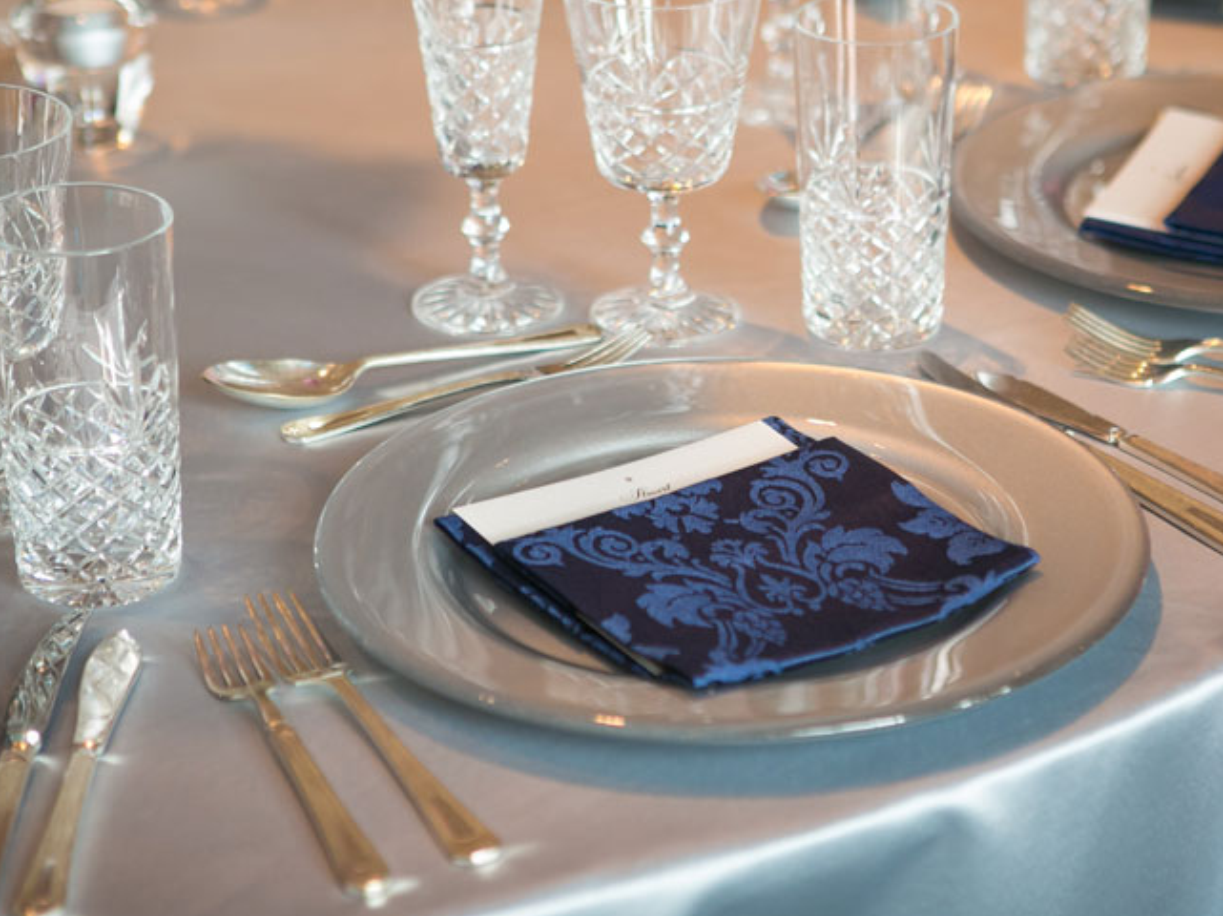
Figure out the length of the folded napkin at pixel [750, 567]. 8.0 in or so.
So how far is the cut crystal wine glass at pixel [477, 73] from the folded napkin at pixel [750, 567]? It's about 11.7 in.
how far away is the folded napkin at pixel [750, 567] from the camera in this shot Roughly 40.4 in from the viewpoint.
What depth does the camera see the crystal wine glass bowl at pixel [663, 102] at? It's about 46.6 in away.
